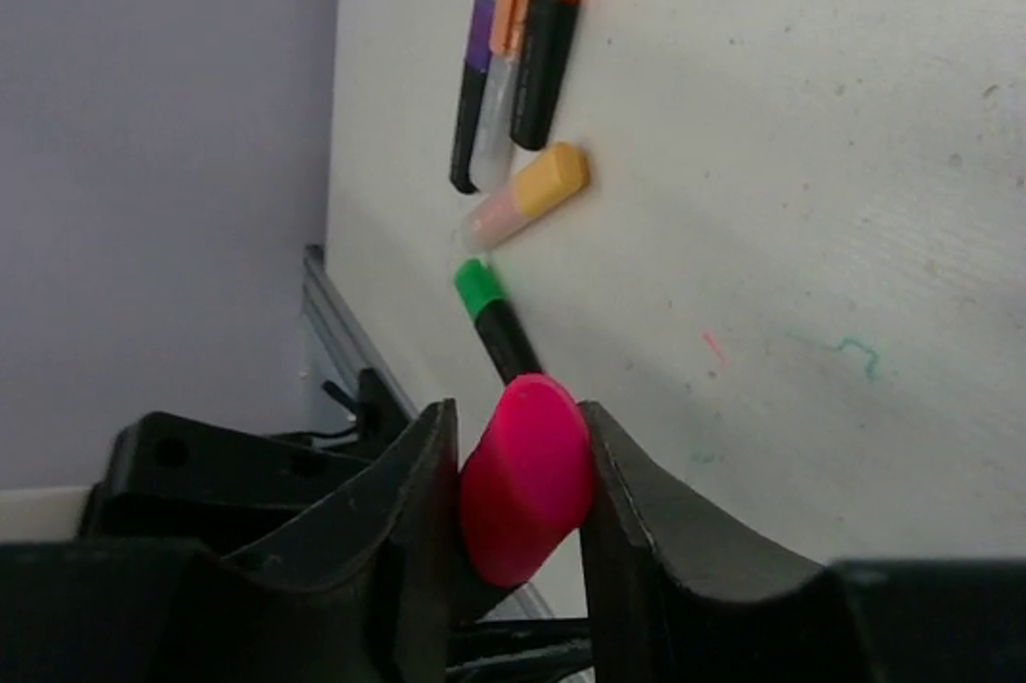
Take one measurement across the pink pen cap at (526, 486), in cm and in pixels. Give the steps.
Actual size ≈ 3.6 cm
Edges: (481, 575), (572, 400)
Apparent size = √((572 - 481)² + (575 - 400)²) = 197 px
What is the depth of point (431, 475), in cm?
10.1
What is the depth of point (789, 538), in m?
0.256
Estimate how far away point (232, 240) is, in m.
0.714
